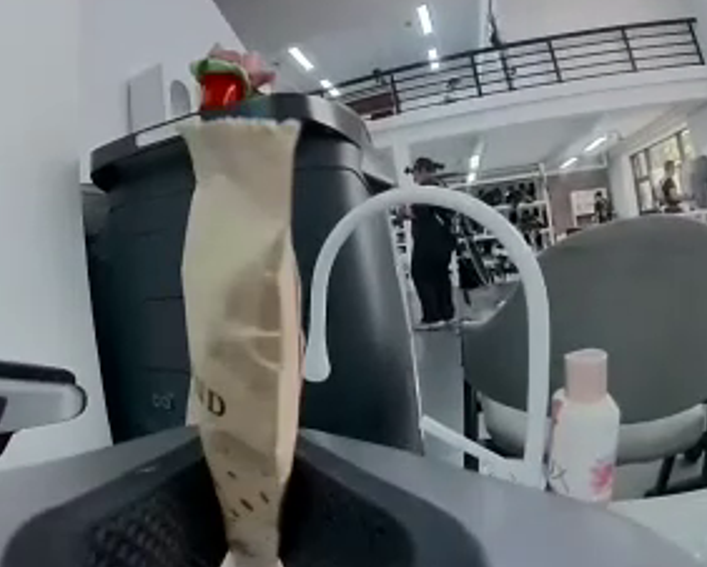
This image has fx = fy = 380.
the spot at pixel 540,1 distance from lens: 4.7 meters
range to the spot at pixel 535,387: 0.3 meters
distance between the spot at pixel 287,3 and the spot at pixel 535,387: 7.0 meters
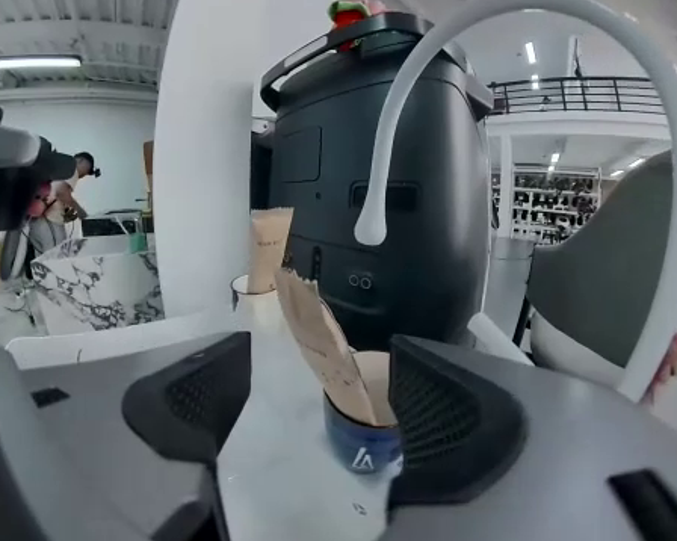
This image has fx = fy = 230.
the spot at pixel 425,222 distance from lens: 0.4 meters
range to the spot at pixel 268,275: 0.3 meters
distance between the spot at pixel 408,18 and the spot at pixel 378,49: 0.1 meters
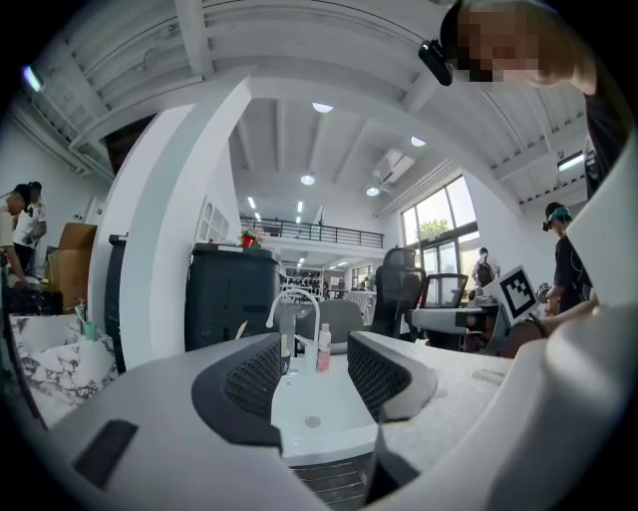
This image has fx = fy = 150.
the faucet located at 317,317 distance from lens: 0.6 meters
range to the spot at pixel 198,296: 0.7 meters
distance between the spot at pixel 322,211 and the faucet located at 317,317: 6.5 meters
